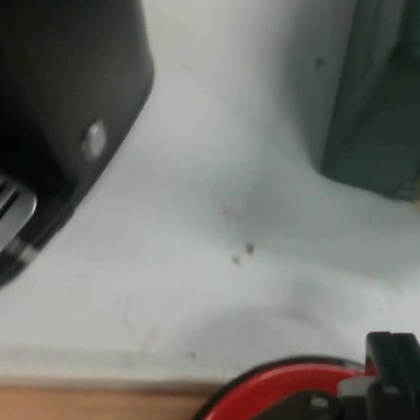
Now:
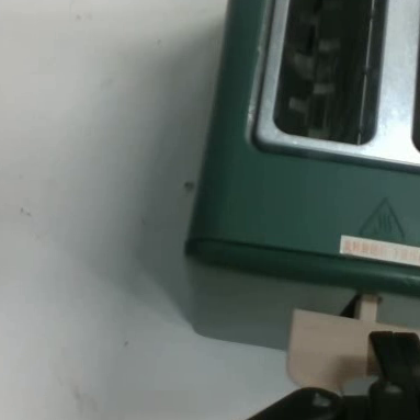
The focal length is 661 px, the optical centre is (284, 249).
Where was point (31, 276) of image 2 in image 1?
[191, 118]
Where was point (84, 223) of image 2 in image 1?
[234, 81]
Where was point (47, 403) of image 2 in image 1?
[203, 216]
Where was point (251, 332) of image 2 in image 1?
[379, 168]
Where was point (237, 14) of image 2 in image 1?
out of view
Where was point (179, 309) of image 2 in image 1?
[307, 158]
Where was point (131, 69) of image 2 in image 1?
out of view
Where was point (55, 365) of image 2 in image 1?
[209, 188]
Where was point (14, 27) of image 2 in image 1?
out of view
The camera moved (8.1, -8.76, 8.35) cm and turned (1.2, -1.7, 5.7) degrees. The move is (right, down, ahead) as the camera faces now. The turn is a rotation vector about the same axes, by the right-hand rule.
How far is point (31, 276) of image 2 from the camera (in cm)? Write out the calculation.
In image 1: (191, 118)
Lens distortion: small
With the camera's turn undone = (191, 118) rotated by (-1.2, 1.7, -5.7) degrees = (199, 142)
Disparity in x = 199 - 31 = 168 px
Pixels from centre = 199 - 284 = -85 px
Depth = (focal length × move right - pixels from centre × move ahead) / disparity = (661 × 8.1 - (-85) × 8.35) / 168 = (5354.1 - (-709.75)) / 168 = 6063.85 / 168 = 36.1 cm
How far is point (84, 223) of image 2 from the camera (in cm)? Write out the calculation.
In image 1: (234, 81)
Lens distortion: small
With the camera's turn undone = (234, 81) rotated by (-1.2, 1.7, -5.7) degrees = (238, 101)
Disparity in x = 238 - 84 = 154 px
Pixels from centre = 238 - 284 = -46 px
Depth = (focal length × move right - pixels from centre × move ahead) / disparity = (661 × 8.1 - (-46) × 8.35) / 154 = (5354.1 - (-384.1)) / 154 = 5738.2 / 154 = 37.3 cm
